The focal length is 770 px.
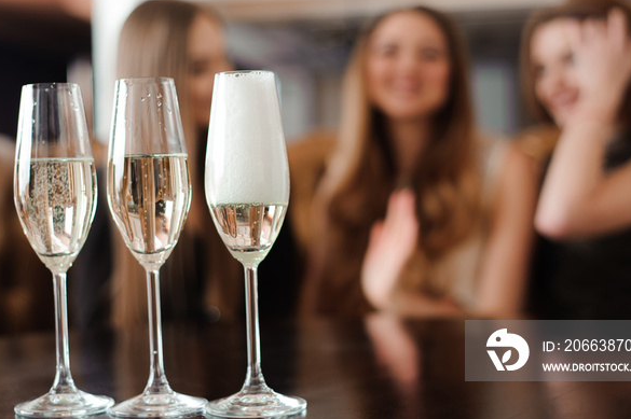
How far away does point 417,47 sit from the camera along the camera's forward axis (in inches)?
86.0

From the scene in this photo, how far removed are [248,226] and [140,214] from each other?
0.08 m

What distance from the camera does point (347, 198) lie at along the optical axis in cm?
214

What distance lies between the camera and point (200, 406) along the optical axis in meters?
0.56

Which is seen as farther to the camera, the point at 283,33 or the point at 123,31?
the point at 283,33

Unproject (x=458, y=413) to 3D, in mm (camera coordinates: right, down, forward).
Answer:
(99, 141, 540)

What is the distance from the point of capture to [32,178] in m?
0.57

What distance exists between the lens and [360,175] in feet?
7.01

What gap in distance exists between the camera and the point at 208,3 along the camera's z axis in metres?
3.72

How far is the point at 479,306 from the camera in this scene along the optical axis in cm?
208

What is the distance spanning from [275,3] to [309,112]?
33.4 inches

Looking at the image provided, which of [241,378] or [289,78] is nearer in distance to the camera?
[241,378]

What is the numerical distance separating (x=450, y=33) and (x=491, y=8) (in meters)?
1.16

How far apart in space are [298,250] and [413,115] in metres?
0.48

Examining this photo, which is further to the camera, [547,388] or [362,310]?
[362,310]

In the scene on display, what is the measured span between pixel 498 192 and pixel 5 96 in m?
2.84

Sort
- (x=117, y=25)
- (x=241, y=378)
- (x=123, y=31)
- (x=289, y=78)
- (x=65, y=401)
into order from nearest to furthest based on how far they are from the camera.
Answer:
(x=65, y=401)
(x=241, y=378)
(x=123, y=31)
(x=289, y=78)
(x=117, y=25)

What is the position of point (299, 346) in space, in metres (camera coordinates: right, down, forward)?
(-0.02, 0.16, 0.89)

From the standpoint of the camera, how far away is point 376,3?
362cm

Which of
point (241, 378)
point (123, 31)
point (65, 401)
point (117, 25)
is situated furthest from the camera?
point (117, 25)

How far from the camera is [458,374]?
0.69m

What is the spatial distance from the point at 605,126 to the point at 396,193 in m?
0.61

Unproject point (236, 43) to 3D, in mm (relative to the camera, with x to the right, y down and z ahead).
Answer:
(-327, -689, 3184)
